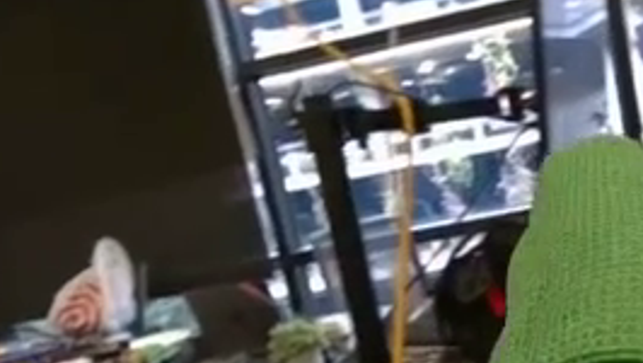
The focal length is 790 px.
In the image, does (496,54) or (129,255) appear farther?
(129,255)

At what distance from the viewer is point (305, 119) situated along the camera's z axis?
1157 mm

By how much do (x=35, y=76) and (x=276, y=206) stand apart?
121.3cm

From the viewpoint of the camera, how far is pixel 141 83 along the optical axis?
3666 mm

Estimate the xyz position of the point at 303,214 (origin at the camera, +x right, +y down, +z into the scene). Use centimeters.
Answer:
(-6.6, 14.9, 351.3)

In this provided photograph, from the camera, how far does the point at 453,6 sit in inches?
129.68

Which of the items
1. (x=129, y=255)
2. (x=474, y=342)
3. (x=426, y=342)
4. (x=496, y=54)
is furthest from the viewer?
(x=129, y=255)

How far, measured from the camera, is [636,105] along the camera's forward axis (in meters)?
3.091

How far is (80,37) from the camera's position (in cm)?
373.4

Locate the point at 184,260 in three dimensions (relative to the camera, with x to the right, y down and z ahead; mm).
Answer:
(-587, 358, 3627)

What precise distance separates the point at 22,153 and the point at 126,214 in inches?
21.69

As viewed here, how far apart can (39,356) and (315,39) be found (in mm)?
1693

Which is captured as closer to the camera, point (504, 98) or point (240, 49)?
point (504, 98)

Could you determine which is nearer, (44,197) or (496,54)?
(496,54)

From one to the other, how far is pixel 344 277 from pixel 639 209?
1.048 meters

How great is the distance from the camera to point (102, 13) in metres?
3.700

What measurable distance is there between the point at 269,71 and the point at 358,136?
2.432 m

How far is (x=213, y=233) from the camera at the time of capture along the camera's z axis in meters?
3.588

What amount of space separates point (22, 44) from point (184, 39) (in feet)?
2.439

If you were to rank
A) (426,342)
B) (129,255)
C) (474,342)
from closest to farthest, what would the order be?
(474,342), (426,342), (129,255)

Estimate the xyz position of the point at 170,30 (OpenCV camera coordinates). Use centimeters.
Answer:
(-61.5, -62.8, 362.3)

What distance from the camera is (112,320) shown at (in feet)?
11.423

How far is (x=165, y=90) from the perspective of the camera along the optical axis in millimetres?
3637
